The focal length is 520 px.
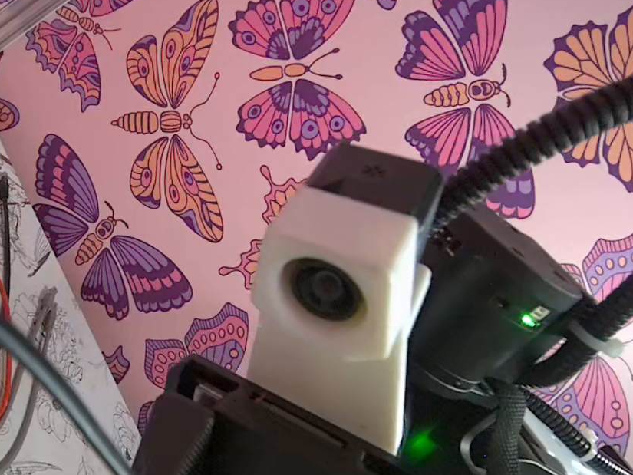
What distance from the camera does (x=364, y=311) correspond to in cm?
13.3

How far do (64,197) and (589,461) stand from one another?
26.68 inches

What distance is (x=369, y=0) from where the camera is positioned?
75.9 cm

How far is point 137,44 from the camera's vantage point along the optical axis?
0.737m

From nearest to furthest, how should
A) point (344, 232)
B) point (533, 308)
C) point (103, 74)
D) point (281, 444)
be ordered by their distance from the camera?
point (344, 232) < point (281, 444) < point (533, 308) < point (103, 74)

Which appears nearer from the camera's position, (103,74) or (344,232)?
(344,232)

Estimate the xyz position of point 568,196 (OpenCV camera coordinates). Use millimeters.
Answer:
(297, -48, 787)

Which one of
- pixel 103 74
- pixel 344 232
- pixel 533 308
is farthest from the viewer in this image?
pixel 103 74

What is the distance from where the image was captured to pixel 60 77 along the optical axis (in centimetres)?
73.0

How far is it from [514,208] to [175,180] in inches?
17.73

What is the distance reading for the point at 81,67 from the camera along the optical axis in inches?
28.82

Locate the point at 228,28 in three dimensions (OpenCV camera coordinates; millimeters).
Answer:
(-129, -282, 746)

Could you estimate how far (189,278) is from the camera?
0.756 metres

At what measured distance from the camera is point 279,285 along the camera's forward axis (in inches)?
5.47

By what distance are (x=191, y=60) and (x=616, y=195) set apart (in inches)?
22.36

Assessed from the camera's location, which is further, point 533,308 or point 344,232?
point 533,308

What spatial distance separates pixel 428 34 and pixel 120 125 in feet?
1.435

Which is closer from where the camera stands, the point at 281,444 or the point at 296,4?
the point at 281,444

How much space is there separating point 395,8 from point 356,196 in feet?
2.271

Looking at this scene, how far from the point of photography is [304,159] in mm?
760

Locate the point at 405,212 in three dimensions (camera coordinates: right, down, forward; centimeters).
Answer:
(1.8, -0.5, 13.0)

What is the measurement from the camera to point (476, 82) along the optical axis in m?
0.774

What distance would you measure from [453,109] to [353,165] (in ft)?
2.183
